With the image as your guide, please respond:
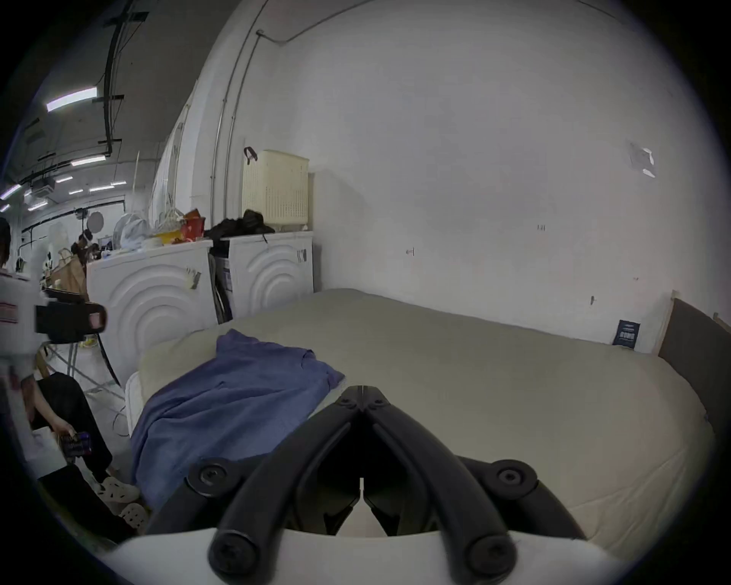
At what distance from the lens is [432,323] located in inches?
33.83

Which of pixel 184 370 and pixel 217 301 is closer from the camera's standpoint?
pixel 184 370

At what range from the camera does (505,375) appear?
498 mm

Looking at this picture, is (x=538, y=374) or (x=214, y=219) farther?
(x=214, y=219)

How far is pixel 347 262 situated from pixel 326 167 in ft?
2.158

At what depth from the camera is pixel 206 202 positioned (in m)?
1.309

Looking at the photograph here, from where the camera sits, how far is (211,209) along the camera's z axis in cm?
135.8

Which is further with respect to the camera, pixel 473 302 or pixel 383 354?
pixel 473 302

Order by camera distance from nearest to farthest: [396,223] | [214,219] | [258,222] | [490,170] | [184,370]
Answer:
[184,370]
[490,170]
[258,222]
[396,223]
[214,219]

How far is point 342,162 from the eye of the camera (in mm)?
1187

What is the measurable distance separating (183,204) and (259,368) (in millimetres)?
1626

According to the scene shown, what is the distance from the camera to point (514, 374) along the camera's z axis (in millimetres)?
497

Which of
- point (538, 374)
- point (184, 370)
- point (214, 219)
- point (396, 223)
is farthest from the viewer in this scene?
point (214, 219)

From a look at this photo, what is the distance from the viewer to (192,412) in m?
0.311

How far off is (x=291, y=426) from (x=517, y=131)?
1.357 m

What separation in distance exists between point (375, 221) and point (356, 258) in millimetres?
252

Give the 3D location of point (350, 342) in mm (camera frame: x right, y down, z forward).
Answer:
(-50, 160, 682)

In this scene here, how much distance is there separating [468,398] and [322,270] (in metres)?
1.225

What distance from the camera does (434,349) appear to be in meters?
0.652

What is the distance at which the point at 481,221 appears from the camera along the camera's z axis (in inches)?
34.59

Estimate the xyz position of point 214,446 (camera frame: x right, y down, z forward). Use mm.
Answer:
(-269, 273, 257)

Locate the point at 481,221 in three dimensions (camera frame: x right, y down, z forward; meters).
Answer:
(0.536, -0.329, 0.877)

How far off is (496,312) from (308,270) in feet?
3.542
